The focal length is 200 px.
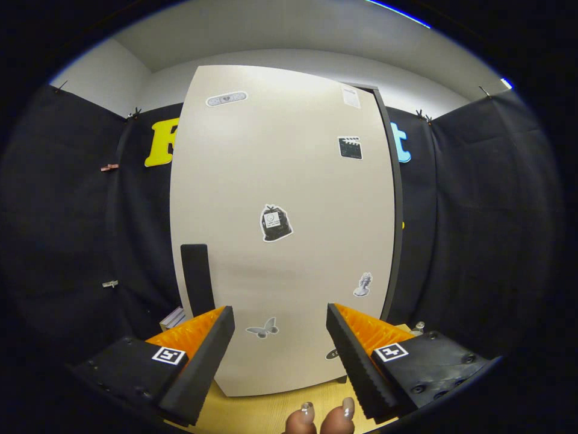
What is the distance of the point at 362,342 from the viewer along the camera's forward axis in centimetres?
8.1

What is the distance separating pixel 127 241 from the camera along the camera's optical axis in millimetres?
628

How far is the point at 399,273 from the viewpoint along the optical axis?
0.90 m

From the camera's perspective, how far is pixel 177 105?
2.273 ft

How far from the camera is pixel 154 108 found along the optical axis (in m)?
0.71

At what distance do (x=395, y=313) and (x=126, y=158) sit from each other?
5.621 ft

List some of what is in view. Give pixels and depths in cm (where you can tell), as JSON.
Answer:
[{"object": "tied sack", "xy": [275, 222]}, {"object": "clapperboard", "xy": [350, 147]}, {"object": "pale paper label", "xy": [351, 96]}, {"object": "butterfly", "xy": [263, 331]}, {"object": "closed pale shoe cabinet door", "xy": [282, 199]}, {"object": "square coded marker", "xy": [168, 355], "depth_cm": 5.4}]

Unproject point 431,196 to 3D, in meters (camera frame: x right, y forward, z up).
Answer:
(0.798, 0.893, 0.143)

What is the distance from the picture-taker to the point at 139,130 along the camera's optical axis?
667 mm

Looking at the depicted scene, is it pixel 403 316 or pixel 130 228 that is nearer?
pixel 130 228

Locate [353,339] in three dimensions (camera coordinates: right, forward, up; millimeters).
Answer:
(37, 85, -76)

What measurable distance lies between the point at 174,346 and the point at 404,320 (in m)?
1.33

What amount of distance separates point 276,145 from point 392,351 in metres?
0.28

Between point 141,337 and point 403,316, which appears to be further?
point 403,316

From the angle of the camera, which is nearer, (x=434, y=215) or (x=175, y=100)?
(x=175, y=100)

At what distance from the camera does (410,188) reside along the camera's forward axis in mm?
901

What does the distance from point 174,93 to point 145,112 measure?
198 mm

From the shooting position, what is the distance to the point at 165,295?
2.110ft
